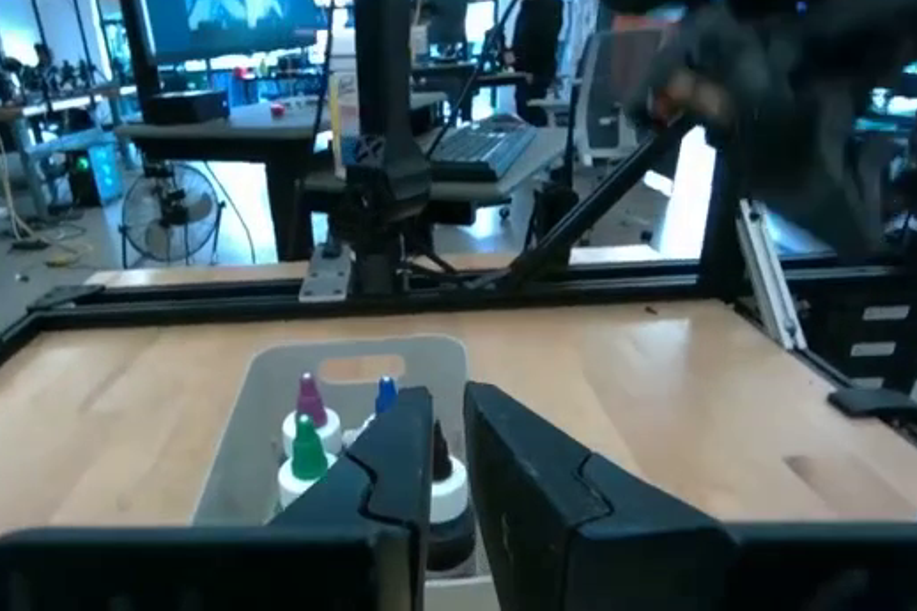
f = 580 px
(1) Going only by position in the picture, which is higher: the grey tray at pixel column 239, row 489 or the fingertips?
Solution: the fingertips
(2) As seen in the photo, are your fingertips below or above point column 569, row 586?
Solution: above
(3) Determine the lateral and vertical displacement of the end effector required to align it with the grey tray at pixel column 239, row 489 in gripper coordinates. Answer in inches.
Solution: left by 3.4 inches and down by 5.4 inches
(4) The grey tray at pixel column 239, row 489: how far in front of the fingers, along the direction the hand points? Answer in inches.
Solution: approximately 5.7 inches
